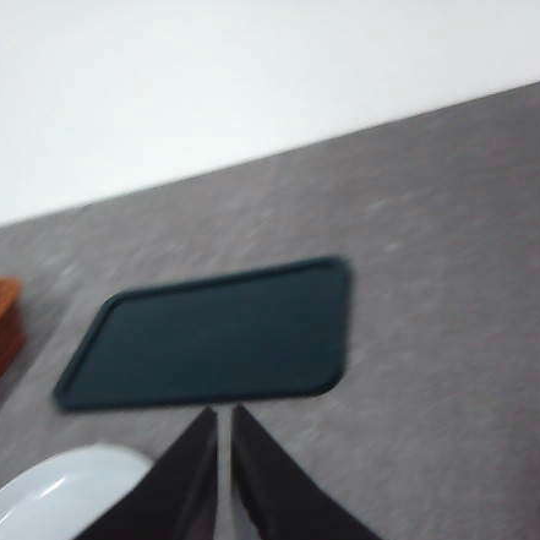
depth of the dark tray at column 212, row 337	0.486 m
sideways offset of the grey plate at column 41, row 513 from fingertips	left by 0.131 m
the dark tray at column 212, row 337 left-right offset relative to the gripper	left by 0.008 m
hand-cam up/down offset from the tool axis to the grey plate at column 41, row 513	down by 0.223 m
the grey plate at column 41, row 513 approach depth from fingertips	0.212 m
